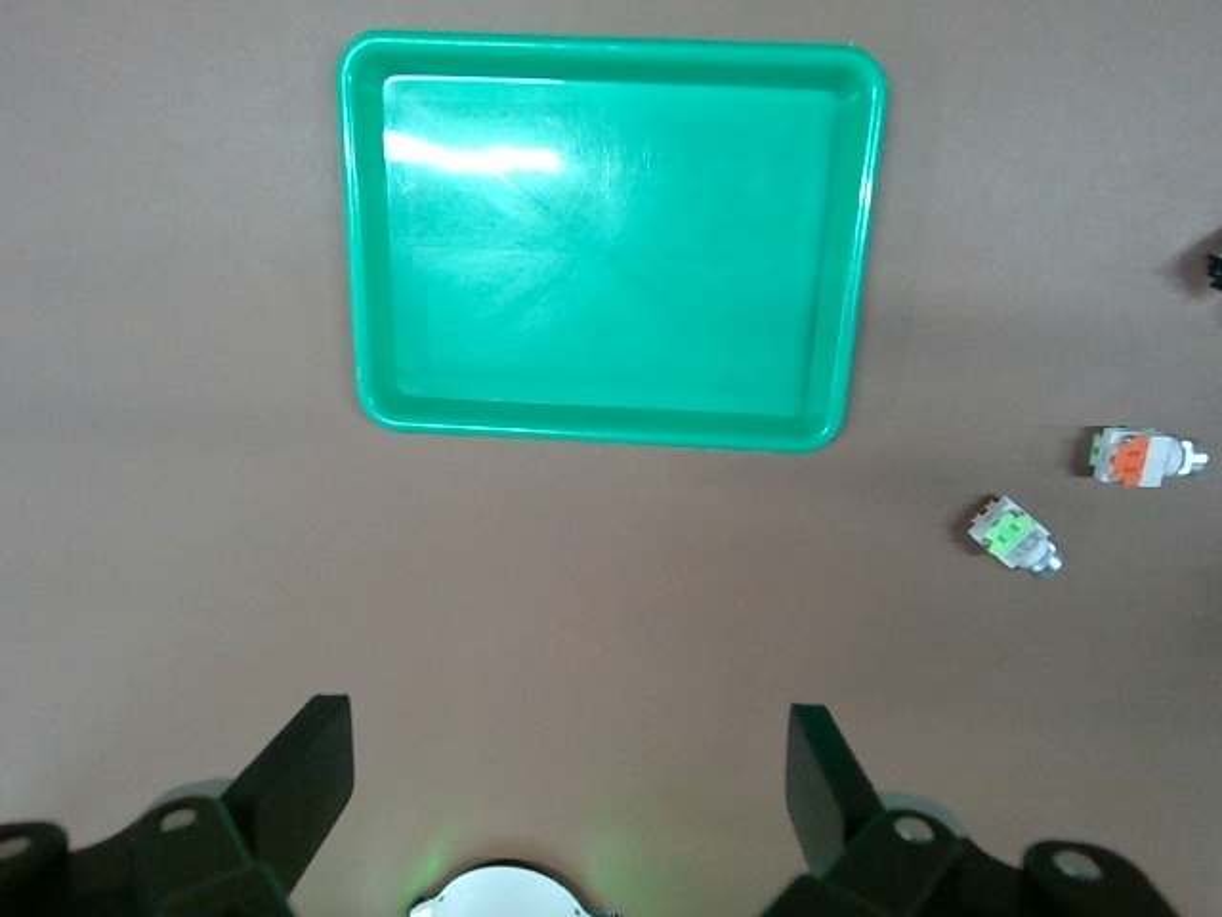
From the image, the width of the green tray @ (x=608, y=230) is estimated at 0.333 metres.
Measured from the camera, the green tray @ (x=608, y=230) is 0.495 metres away.
